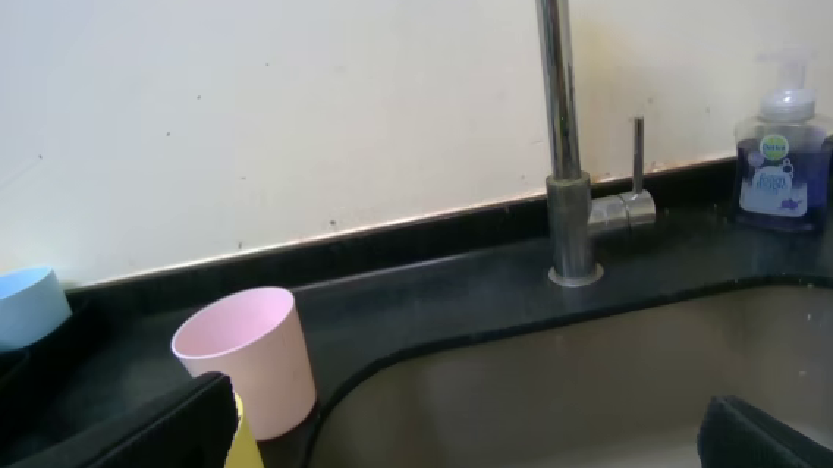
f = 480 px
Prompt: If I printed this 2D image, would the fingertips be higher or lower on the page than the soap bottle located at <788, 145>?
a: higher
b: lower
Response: b

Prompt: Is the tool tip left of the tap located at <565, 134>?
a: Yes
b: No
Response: a

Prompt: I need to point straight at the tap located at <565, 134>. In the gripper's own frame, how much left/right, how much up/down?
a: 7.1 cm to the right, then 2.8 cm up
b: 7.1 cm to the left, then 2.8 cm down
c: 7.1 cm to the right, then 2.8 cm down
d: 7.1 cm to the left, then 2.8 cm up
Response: c

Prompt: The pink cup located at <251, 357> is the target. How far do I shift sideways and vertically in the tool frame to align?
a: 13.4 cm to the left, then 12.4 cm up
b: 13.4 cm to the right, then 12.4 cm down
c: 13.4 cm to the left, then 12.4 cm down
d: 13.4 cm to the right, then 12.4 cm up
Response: c

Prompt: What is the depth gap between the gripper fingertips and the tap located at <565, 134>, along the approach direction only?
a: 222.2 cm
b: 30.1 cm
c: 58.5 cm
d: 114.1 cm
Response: b

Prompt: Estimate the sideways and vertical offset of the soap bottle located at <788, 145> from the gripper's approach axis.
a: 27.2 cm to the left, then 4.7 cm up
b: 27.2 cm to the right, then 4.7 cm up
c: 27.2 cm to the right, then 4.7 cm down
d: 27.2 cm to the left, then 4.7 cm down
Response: c

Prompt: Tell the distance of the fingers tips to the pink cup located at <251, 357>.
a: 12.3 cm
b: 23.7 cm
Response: b

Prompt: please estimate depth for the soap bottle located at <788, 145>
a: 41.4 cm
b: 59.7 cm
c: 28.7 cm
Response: a

